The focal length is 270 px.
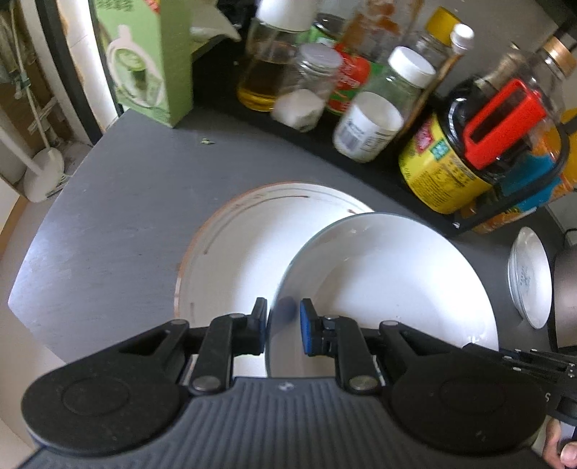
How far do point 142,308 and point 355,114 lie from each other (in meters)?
0.264

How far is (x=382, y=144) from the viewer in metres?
0.251

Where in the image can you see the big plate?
[231,253]

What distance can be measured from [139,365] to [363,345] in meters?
0.067

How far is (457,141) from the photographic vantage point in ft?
0.659

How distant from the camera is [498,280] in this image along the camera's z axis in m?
0.313

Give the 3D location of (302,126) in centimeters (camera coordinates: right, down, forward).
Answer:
(1.8, -12.1, 26.5)

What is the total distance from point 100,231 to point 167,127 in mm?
132

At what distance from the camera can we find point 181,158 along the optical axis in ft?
0.812

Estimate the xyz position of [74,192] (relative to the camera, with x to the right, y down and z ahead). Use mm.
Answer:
(-216, -50, 208)

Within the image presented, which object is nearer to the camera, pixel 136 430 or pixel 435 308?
pixel 136 430

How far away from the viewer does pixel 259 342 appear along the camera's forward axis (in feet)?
0.330

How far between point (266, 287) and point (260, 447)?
18.3 centimetres

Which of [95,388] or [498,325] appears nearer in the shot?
[95,388]

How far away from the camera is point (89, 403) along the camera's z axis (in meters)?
0.042

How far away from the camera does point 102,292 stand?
0.628 ft

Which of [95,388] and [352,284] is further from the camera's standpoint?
[352,284]

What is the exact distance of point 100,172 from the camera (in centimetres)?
22.1
